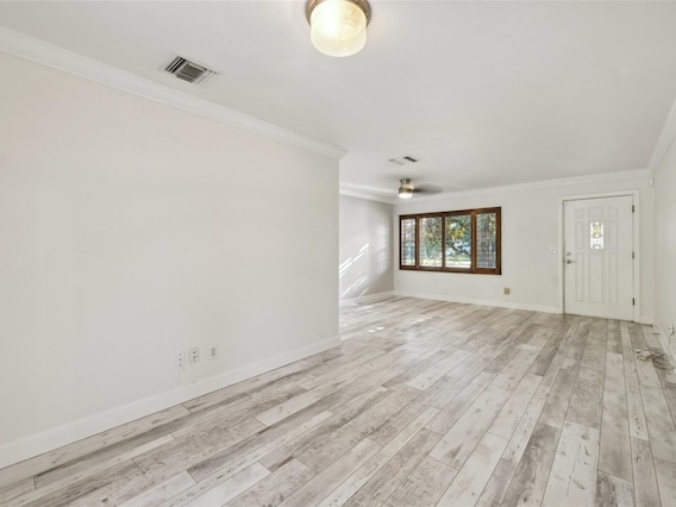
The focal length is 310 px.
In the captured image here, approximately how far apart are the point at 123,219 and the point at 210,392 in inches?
59.7

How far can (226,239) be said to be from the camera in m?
2.77

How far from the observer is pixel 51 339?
1939 millimetres

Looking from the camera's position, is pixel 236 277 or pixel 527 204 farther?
pixel 527 204

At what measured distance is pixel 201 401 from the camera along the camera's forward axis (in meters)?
2.47

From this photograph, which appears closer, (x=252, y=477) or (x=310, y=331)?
(x=252, y=477)

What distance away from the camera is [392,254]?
25.1ft

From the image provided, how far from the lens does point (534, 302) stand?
220 inches

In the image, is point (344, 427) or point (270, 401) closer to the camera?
point (344, 427)

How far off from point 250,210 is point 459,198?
5071 mm

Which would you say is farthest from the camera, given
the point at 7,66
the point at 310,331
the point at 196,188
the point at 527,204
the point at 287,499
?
the point at 527,204

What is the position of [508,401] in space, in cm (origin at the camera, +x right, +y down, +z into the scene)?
(133, 115, 235)

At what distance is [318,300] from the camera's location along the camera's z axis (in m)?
3.60

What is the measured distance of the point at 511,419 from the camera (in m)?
2.11

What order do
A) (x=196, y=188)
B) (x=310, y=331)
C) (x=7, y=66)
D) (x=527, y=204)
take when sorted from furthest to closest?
(x=527, y=204) > (x=310, y=331) > (x=196, y=188) > (x=7, y=66)

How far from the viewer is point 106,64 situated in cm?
209

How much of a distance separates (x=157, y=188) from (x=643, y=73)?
358 centimetres

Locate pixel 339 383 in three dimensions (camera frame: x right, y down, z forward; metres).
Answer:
(0.02, 1.15, 2.71)

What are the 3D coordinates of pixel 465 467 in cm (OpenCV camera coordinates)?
(70, 116, 166)

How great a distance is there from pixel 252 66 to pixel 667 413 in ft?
12.4

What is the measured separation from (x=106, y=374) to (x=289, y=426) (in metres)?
1.29

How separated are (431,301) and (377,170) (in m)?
3.33

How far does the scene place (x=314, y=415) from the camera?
2.21m
